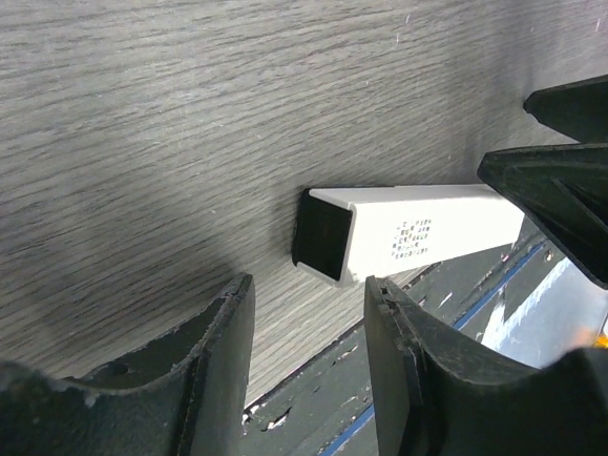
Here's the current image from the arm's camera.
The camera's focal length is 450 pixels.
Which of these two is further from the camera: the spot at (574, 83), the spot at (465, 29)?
The spot at (574, 83)
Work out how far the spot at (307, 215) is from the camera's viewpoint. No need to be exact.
About 0.16m
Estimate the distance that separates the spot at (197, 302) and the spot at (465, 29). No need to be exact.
About 0.16m
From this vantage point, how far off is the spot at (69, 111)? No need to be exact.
About 0.10m
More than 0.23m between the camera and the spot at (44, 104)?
No
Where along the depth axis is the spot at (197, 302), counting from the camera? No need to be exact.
About 0.14m
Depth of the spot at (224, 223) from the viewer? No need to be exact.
About 0.14m
